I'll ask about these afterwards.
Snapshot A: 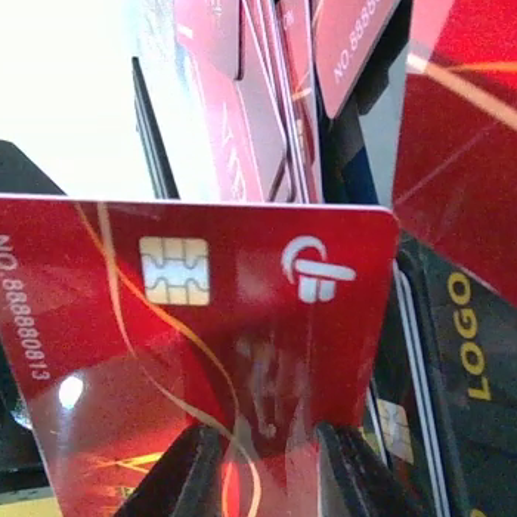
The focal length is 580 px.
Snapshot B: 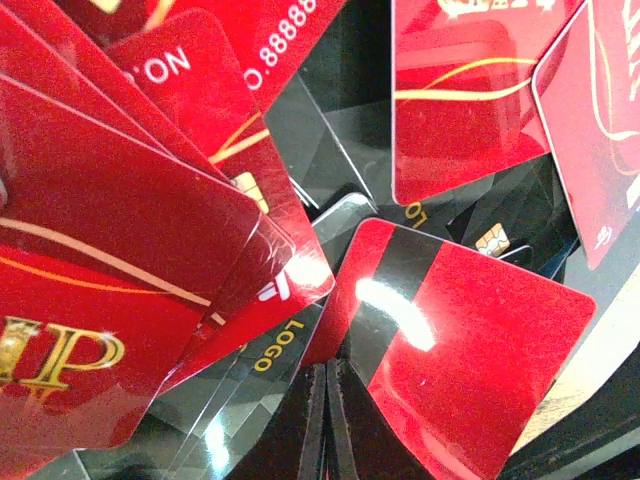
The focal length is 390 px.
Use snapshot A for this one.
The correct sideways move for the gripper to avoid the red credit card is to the right.
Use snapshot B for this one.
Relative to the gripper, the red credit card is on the right.
